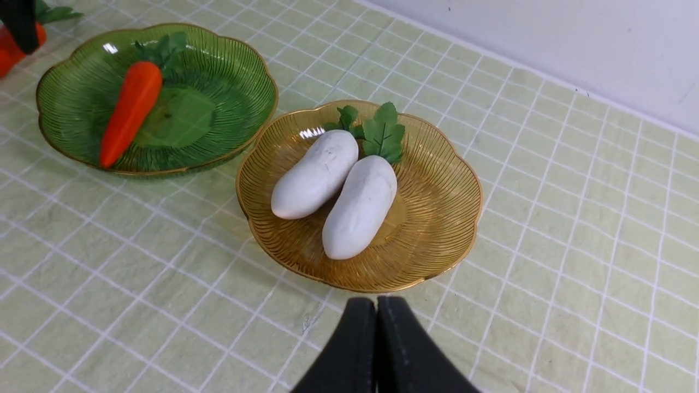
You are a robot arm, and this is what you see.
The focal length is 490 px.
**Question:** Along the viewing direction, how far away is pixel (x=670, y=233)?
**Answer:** 0.57m

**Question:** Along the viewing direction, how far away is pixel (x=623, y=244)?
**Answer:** 0.55m

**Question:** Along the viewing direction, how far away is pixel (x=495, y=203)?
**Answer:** 0.56m

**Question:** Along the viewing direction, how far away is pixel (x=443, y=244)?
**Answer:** 0.50m

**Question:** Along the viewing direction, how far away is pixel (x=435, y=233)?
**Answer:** 0.52m

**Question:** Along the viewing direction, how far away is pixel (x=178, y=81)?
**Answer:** 0.61m

